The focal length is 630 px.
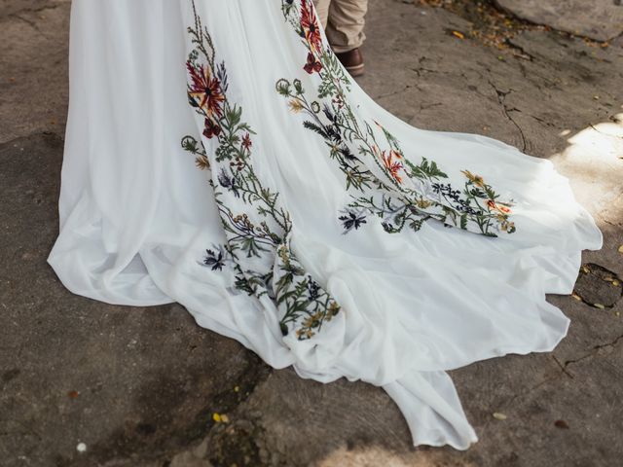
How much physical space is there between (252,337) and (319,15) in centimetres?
157

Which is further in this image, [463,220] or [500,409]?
[463,220]

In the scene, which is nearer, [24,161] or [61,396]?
[61,396]

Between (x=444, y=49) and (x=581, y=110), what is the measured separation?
90cm

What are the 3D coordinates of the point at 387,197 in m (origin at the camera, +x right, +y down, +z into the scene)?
(0.27, -0.12, 2.19)

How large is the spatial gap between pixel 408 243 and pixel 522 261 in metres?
0.38

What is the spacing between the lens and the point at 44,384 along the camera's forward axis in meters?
1.72

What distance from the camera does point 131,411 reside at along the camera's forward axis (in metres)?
1.67

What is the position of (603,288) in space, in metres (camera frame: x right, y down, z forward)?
(0.99, 0.19, 2.13)

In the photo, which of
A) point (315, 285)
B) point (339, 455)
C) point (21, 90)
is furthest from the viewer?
point (21, 90)

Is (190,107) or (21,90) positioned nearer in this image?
(190,107)

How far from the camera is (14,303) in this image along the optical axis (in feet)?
6.36

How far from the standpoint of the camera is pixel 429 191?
2.26m

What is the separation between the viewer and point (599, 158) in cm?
281

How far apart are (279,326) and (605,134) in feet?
6.75

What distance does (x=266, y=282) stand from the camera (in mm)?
1960

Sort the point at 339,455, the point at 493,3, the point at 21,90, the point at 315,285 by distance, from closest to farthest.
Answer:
1. the point at 339,455
2. the point at 315,285
3. the point at 21,90
4. the point at 493,3

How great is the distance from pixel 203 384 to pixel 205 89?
0.87m

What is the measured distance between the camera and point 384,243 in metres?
2.04

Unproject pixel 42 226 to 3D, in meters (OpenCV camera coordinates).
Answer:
(-0.95, -0.03, 2.22)

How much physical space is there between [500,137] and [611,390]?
1.41 m

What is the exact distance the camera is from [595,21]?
13.4 feet

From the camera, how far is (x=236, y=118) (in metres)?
1.93
